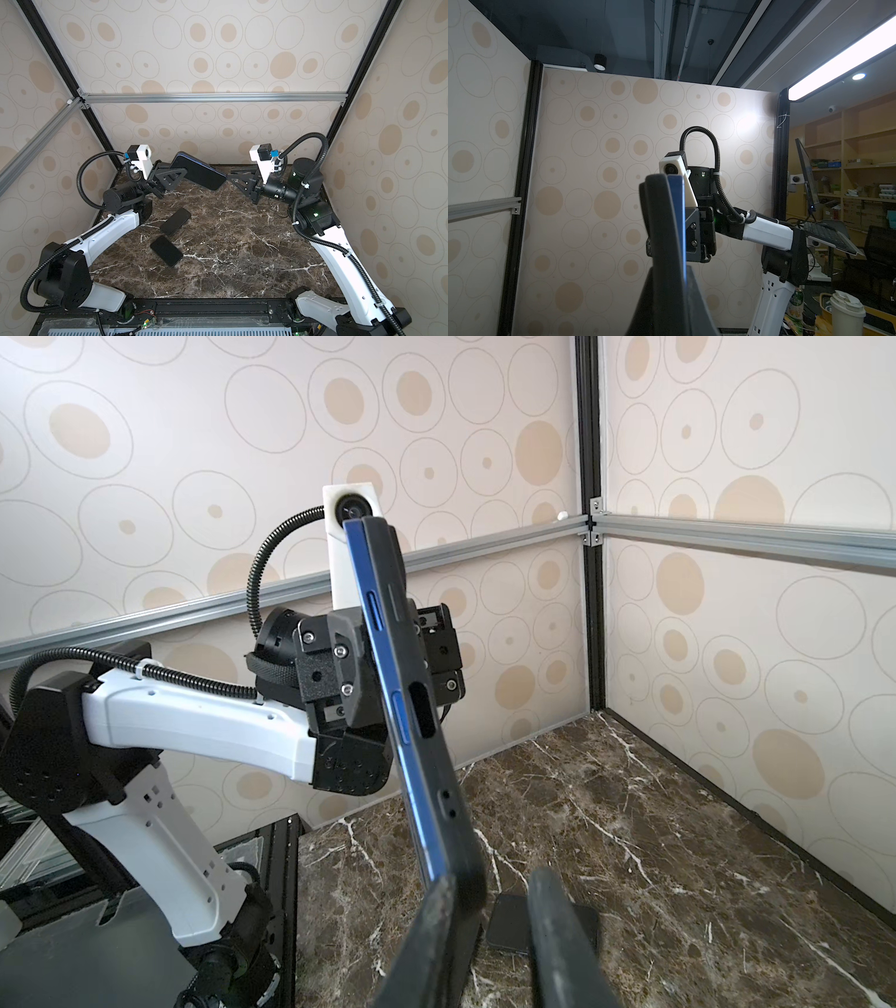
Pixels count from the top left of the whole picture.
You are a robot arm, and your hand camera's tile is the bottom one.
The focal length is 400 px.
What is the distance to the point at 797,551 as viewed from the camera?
1.427 ft

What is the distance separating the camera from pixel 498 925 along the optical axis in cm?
54.5

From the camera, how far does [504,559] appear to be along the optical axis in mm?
799

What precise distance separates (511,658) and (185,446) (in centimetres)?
64.5

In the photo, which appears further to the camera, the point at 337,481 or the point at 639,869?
the point at 337,481

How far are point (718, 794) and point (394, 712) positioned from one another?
74.7cm

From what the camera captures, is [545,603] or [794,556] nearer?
[794,556]

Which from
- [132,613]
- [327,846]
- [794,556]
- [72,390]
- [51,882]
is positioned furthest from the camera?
[51,882]

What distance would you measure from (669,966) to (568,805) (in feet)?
0.901

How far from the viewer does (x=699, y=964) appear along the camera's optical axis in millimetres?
451

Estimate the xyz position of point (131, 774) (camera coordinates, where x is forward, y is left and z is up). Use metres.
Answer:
(0.401, 0.285, -0.087)

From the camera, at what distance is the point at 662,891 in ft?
1.755

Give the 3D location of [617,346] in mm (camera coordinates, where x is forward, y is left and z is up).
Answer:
(654, -297, 534)

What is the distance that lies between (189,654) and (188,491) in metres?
0.234

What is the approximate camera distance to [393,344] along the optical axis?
62.6 centimetres

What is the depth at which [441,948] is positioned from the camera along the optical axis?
71mm

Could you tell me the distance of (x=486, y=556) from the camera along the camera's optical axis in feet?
2.578
